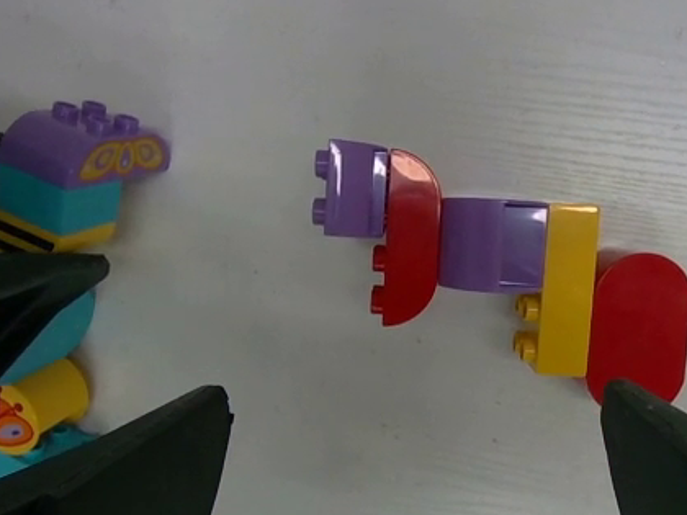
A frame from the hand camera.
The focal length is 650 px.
Input: Would the teal block seen at column 38, row 201 have to move leftward in the picture to reach its centre?
Output: No
Input: If the arm must stay on the far side of the teal block seen at column 38, row 201 from the yellow brick seen at column 555, row 349, which side of the teal block seen at column 38, row 201 should it be on, right or left?
Output: Left
